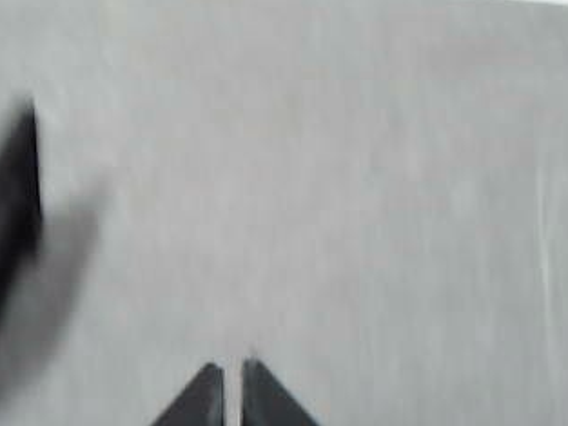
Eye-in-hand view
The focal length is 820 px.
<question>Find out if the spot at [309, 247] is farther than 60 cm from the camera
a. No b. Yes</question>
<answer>a</answer>
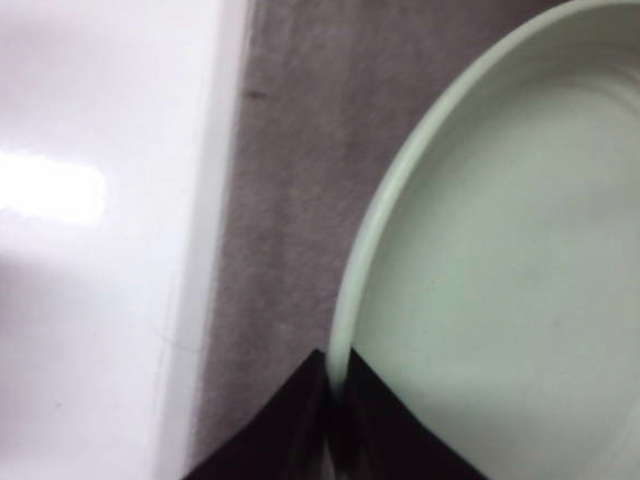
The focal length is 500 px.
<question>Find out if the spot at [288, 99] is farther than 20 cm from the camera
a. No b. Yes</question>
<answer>b</answer>
